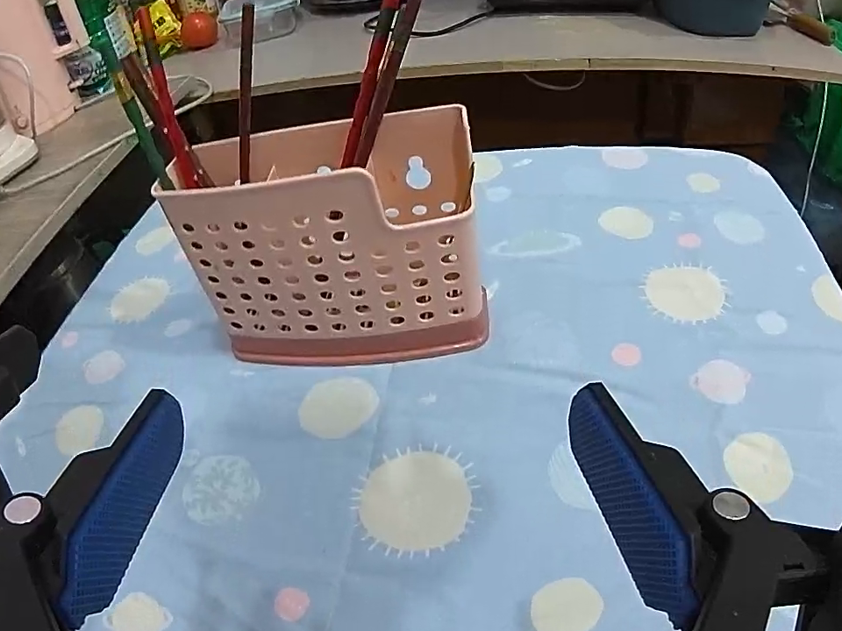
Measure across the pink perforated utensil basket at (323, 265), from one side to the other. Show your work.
Actual size ≈ 16.1 cm
Edge pixels: (305, 126), (339, 364)
Size in the image = √((339 − 305)² + (364 − 126)²) = 240 px
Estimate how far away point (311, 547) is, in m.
0.267
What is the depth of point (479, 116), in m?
0.824
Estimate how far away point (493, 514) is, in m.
0.263
